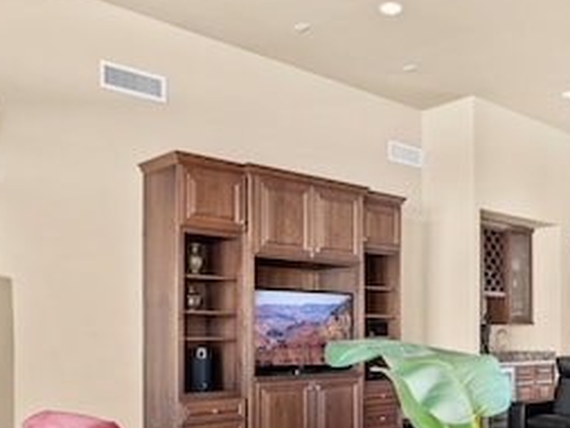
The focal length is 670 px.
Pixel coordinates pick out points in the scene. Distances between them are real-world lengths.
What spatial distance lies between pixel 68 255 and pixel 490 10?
11.2ft

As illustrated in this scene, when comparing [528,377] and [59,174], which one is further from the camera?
[528,377]

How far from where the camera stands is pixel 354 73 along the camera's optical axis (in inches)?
247

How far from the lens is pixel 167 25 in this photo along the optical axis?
18.4ft

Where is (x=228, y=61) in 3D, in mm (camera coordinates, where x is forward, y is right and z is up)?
(5893, -404, 1190)

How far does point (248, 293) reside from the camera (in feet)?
16.6

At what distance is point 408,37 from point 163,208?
2.31 metres

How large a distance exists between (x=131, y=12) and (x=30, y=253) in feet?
6.30

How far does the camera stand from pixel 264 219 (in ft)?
17.1

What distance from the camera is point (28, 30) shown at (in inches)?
199

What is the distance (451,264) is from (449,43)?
2.12 meters

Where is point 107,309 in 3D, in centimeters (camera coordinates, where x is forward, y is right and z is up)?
(503, -123, -71)

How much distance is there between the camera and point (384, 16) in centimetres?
518

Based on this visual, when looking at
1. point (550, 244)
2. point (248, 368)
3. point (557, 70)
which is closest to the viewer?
point (248, 368)

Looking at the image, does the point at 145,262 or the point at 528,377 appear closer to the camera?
the point at 145,262

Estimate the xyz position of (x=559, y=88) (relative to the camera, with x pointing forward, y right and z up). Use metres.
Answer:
(6.33, 2.63, 1.19)

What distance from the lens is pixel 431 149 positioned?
275 inches

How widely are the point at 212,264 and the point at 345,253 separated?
1073mm

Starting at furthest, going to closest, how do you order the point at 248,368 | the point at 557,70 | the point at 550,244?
the point at 550,244, the point at 557,70, the point at 248,368

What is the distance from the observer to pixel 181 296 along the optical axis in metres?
4.89

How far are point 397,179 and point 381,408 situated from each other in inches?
93.3

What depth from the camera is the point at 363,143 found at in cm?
663

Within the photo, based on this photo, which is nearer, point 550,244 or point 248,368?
point 248,368
